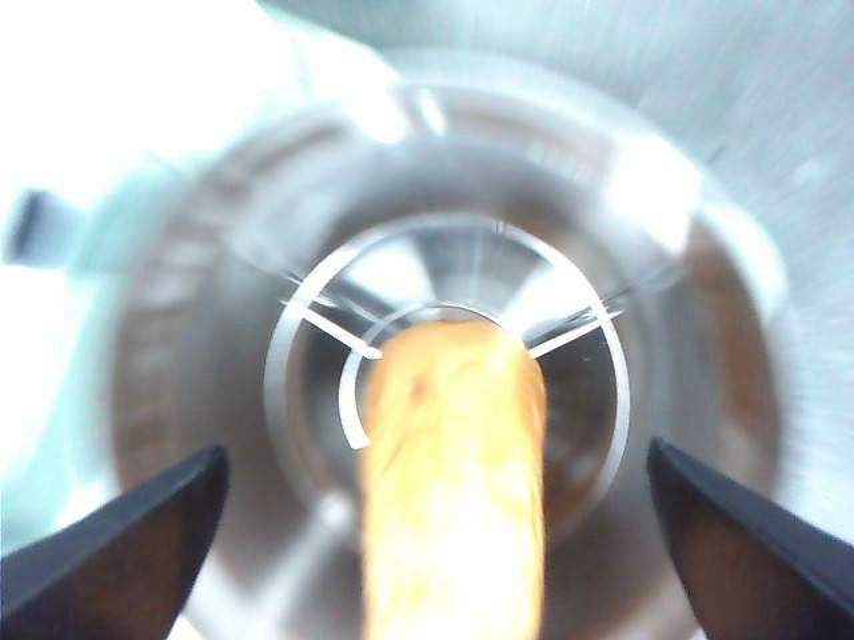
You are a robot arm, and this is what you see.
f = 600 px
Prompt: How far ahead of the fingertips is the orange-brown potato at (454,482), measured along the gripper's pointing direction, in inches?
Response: 0.3 inches

